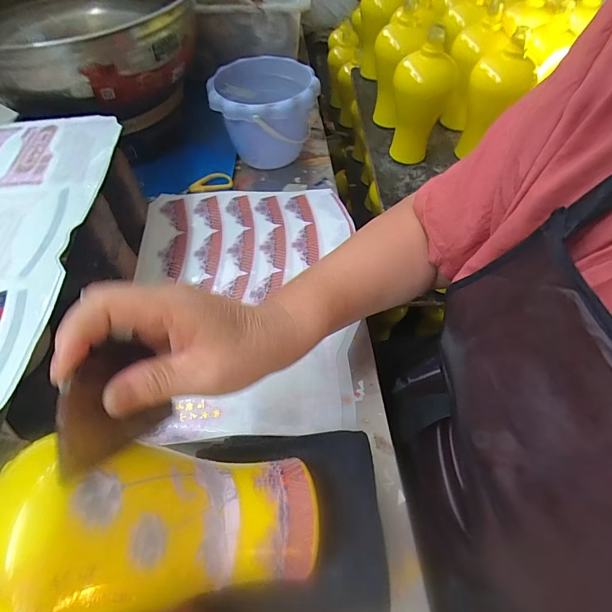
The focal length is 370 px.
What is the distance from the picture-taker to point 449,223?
0.979 feet

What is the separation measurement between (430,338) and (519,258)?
322 mm

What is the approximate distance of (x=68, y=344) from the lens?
0.584 feet

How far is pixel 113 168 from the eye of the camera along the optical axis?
405 millimetres

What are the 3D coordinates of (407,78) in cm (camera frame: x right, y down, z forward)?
(16.6, -37.5, 60.1)

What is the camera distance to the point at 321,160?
1.986 feet

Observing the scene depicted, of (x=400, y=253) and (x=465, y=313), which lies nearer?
(x=465, y=313)

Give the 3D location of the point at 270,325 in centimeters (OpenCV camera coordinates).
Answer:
(-2.3, 1.3, 23.4)

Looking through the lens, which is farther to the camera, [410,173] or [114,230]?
[410,173]

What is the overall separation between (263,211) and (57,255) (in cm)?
28.3

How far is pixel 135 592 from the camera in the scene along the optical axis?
0.566 ft

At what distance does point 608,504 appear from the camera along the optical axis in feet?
0.56

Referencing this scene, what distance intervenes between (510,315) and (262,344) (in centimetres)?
15.4

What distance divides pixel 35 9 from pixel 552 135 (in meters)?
0.82

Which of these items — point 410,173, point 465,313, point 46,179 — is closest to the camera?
point 465,313

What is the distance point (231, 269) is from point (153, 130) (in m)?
0.27

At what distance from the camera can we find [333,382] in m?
0.38

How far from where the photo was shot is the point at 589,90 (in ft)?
0.63

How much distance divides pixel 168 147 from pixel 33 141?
0.23m

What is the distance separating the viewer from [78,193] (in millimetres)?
352

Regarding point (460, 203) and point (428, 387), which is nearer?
point (460, 203)

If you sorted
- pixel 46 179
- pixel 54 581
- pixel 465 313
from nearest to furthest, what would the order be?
pixel 54 581, pixel 465 313, pixel 46 179

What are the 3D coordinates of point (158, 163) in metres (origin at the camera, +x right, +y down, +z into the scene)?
(-0.241, -0.232, 0.594)
